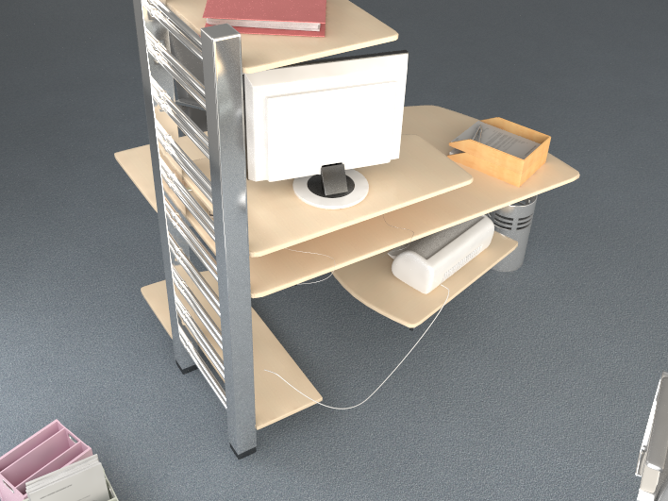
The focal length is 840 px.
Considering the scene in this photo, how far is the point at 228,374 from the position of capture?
107 inches

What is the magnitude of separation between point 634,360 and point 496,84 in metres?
2.44

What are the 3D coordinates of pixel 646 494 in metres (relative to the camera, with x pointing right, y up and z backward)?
(0.77, -0.60, -2.04)

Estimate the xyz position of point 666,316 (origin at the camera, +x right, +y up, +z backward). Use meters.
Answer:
(1.45, -0.29, -3.60)

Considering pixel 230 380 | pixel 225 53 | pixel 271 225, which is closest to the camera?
pixel 225 53

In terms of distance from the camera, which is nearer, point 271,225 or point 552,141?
point 271,225

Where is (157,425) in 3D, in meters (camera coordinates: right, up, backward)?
(-0.64, -0.63, -3.06)

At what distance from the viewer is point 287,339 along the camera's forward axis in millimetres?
3423

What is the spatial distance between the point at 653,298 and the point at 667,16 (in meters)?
3.49

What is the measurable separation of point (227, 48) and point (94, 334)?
5.81 ft

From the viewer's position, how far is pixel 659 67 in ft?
18.3

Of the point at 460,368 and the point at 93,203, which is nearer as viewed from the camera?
the point at 460,368

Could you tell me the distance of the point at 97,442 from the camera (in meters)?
3.00

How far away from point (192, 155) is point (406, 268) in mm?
912

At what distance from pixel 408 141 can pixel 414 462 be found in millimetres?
1138

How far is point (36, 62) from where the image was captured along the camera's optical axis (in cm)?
528

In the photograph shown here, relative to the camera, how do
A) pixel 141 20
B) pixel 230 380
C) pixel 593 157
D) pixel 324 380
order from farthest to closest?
pixel 593 157
pixel 324 380
pixel 230 380
pixel 141 20

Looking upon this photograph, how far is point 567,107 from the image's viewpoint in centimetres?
508

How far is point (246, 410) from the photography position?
2816mm

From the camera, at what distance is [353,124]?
8.51ft

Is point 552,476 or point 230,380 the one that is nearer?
point 230,380

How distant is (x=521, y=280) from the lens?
3758 mm

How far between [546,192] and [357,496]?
214cm
